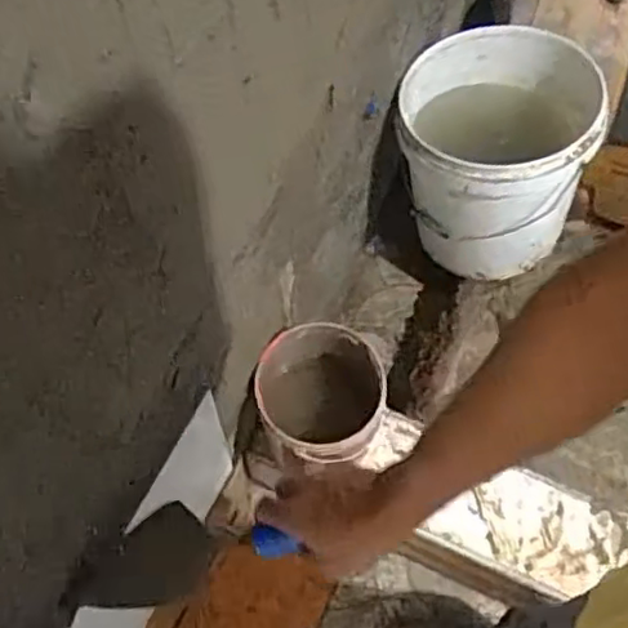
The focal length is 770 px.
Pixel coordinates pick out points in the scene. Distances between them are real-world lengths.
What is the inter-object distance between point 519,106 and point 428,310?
15.37 inches

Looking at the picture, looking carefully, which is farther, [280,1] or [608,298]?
[280,1]

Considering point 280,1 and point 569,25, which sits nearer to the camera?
point 280,1

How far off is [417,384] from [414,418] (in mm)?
92

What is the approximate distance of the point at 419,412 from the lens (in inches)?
49.23

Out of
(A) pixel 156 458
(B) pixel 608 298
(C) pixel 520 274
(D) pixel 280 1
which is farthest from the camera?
(C) pixel 520 274

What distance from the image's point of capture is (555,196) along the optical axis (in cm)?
112.9

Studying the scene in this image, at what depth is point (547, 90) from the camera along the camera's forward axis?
49.28 inches

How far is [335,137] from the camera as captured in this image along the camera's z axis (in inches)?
37.86

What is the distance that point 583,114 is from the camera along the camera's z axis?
127.0 centimetres

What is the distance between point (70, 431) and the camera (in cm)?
65.5

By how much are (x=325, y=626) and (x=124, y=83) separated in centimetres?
101.0

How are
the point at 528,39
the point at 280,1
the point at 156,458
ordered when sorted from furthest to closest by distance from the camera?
1. the point at 528,39
2. the point at 156,458
3. the point at 280,1

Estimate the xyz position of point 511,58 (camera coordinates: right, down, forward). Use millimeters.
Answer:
(314, -407, 1217)

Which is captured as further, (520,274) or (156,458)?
(520,274)

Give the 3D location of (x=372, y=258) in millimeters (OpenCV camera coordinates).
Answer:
(111, -107, 1472)

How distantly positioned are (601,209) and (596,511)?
1.730 feet

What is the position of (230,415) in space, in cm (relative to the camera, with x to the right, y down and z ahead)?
(-11.1, 13.4, 101.0)

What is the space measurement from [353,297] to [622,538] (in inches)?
23.81

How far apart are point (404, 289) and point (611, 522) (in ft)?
1.791

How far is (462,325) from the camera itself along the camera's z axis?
4.319 ft

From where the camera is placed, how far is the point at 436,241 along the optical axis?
128.8cm

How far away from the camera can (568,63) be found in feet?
4.032
